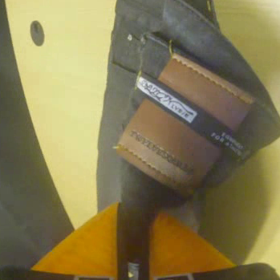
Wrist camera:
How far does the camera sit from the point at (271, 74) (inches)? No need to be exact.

~9 in

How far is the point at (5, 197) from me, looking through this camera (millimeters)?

~831 mm

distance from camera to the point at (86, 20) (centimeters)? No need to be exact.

~34 cm

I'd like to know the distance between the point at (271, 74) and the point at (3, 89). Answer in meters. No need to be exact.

~0.69 m

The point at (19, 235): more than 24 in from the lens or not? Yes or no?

yes

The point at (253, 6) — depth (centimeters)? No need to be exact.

~19 cm

